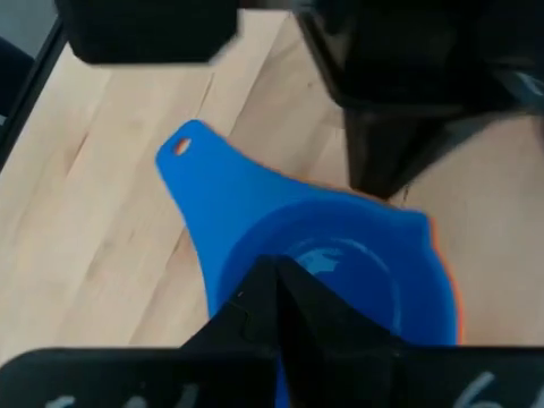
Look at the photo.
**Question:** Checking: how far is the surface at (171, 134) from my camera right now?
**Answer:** Approx. 8.4 inches

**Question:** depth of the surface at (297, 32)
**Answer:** Approx. 8.3 inches

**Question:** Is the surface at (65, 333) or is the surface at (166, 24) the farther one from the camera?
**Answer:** The surface at (65, 333)

